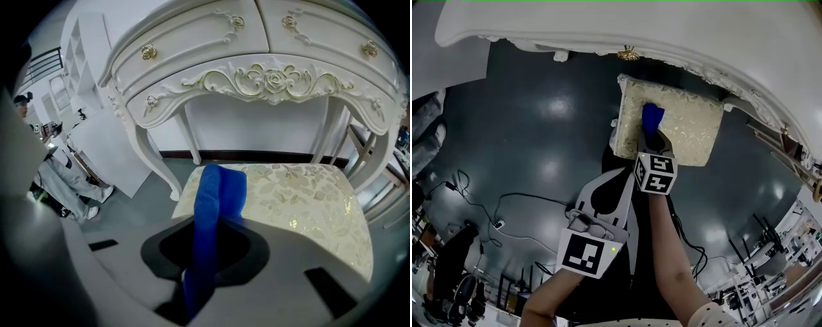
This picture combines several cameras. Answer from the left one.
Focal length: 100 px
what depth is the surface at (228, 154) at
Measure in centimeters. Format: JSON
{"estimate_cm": 76.6}
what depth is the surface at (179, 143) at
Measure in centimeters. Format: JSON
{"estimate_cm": 87.5}
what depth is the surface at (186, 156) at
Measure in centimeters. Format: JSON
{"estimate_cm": 94.5}
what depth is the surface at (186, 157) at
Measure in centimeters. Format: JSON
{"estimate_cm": 94.8}
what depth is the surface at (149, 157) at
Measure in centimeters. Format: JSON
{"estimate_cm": 37.6}
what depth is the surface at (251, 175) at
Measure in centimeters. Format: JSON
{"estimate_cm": 14.5}
